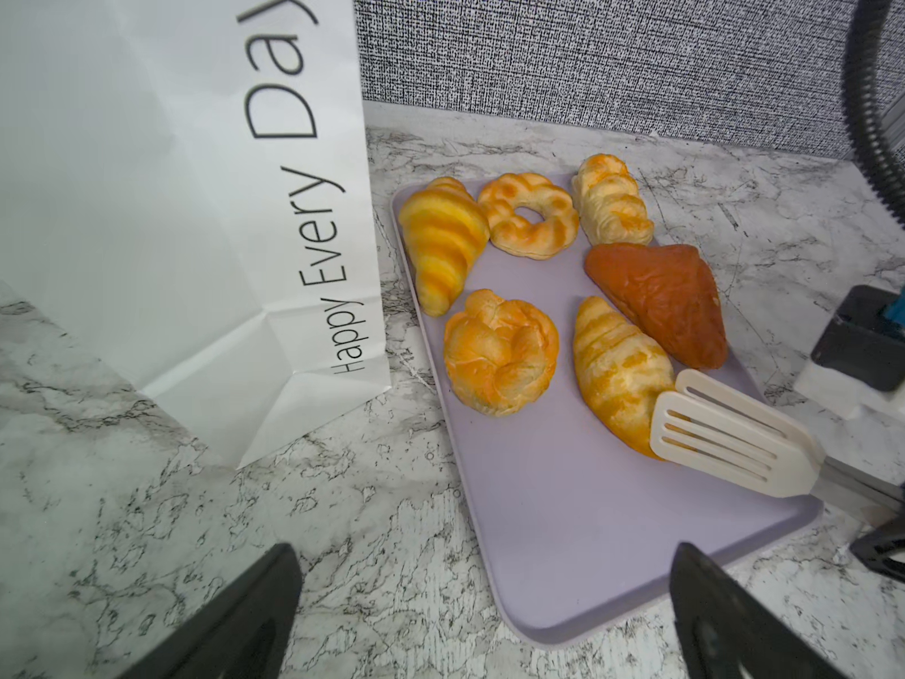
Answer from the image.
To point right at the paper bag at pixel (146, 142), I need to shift 4 inches to the left and 3 inches up.
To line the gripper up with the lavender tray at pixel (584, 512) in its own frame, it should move 3 inches to the right and 5 inches down.
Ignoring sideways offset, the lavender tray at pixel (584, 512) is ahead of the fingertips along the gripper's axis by 5 inches.
